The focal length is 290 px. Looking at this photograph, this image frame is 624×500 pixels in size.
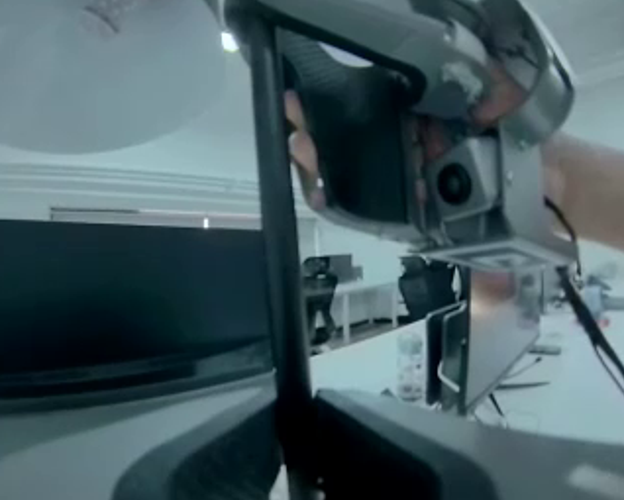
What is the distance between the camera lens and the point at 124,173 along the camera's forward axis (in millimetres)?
2473

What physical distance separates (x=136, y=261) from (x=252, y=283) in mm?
225

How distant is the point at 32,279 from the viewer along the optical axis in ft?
1.03

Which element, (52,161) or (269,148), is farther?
(52,161)

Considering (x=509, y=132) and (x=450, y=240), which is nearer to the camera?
(x=509, y=132)

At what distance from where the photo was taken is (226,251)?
21.00 inches

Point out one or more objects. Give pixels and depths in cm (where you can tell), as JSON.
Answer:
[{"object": "shade", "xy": [75, 34]}, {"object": "stem", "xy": [285, 320], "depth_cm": 9.8}]

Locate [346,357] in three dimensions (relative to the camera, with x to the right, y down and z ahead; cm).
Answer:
(14.1, 43.2, 114.4)

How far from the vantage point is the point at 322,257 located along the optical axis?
2952 millimetres

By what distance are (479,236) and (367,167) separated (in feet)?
0.20

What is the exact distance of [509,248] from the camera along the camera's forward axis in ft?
0.38

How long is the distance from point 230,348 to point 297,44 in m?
0.53

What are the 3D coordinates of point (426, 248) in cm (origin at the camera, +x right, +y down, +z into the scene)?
(6.2, -0.1, 15.7)

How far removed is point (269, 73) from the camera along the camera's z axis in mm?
99

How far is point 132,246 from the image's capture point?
0.42m

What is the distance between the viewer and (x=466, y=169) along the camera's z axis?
0.11 m

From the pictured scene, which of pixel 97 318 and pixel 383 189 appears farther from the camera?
pixel 97 318

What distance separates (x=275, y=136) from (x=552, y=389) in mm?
994
